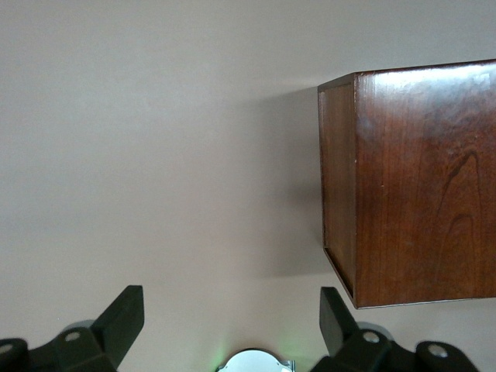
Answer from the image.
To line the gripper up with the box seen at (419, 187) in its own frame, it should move 24.6 cm right and 4.3 cm up.
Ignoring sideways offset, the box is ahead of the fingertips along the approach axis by 25.8 cm.
